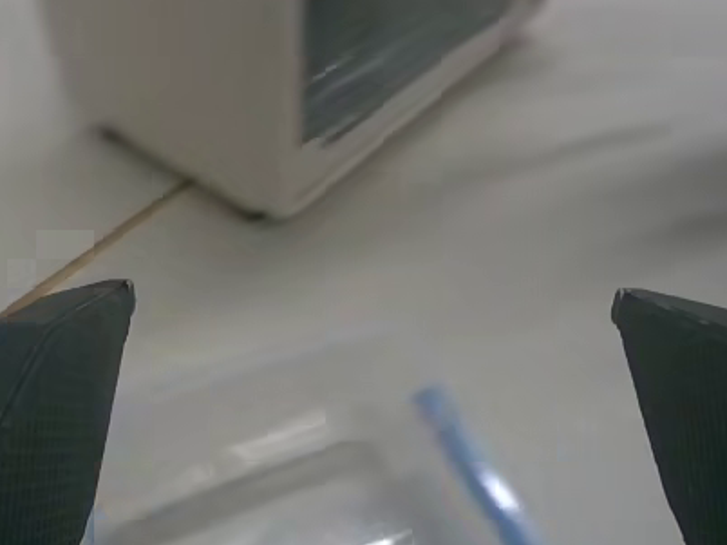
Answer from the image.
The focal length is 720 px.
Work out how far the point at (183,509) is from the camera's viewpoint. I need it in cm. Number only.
26.3

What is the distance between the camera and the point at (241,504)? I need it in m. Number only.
0.266

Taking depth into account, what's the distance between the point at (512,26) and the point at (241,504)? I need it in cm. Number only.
33.9

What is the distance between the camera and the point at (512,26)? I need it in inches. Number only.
17.9

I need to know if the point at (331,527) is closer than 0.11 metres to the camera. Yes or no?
no

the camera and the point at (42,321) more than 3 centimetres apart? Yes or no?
yes

